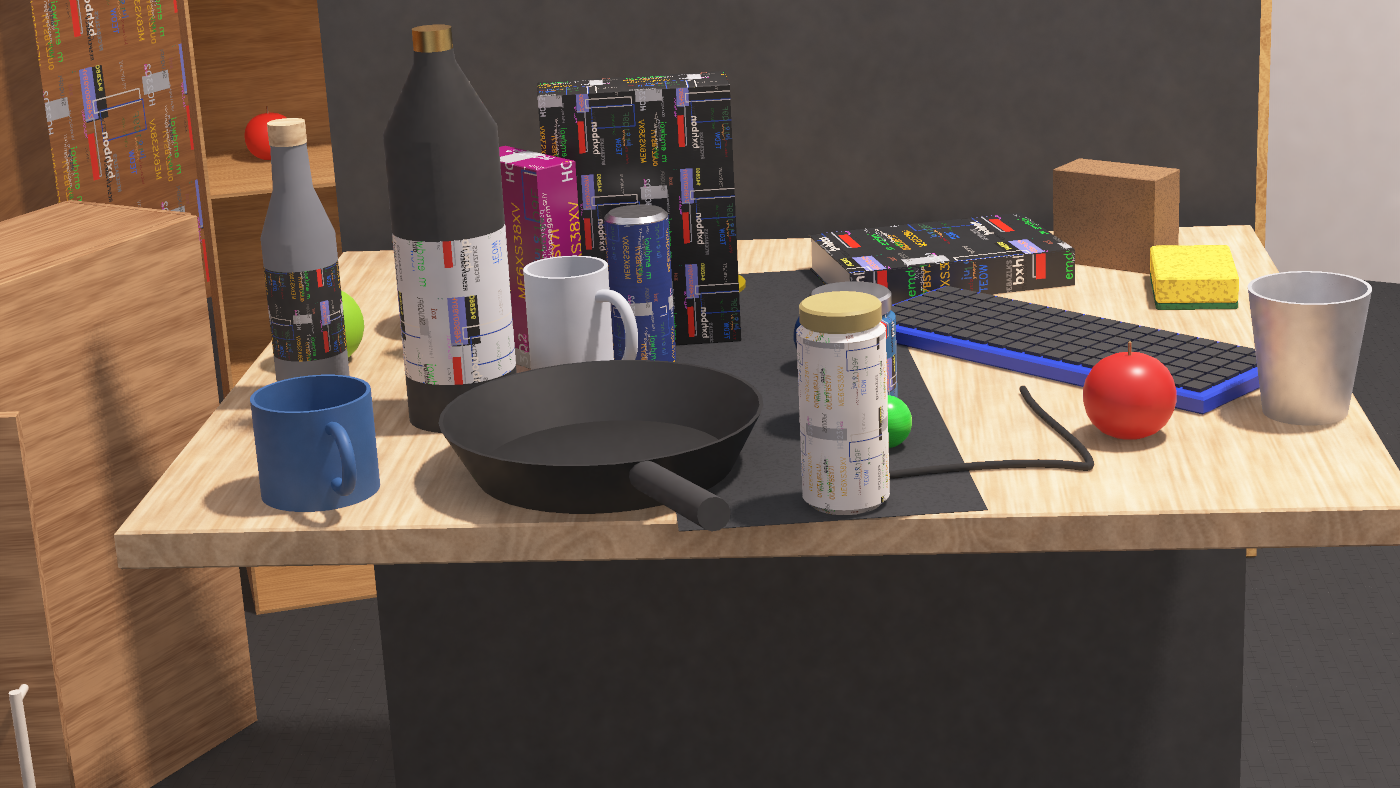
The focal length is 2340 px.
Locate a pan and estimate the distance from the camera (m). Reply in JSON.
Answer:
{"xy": [606, 431], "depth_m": 1.809}

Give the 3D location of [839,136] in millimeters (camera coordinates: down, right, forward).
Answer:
(-259, 140, 2357)

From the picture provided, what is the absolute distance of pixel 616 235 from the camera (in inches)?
75.49

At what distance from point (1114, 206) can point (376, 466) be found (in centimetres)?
79.8

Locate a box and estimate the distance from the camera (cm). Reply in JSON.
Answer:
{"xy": [1115, 212], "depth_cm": 216.8}

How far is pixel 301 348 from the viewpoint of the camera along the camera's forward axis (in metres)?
1.898

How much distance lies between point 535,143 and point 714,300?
1.457 feet

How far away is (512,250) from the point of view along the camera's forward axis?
6.429 ft

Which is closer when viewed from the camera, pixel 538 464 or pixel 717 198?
pixel 538 464

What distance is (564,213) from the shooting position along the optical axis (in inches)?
76.17

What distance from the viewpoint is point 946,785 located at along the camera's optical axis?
8.467 ft

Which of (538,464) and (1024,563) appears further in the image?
(1024,563)

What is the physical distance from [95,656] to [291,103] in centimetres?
99.3

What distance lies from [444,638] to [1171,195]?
0.935 meters

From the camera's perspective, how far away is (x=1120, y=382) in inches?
67.53

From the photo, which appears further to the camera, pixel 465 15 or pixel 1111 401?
pixel 465 15

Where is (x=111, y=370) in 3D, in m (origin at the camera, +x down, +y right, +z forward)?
(-0.027, -0.671, 2.674)

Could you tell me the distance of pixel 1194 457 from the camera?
1.705m

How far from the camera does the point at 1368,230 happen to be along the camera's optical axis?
4571 millimetres
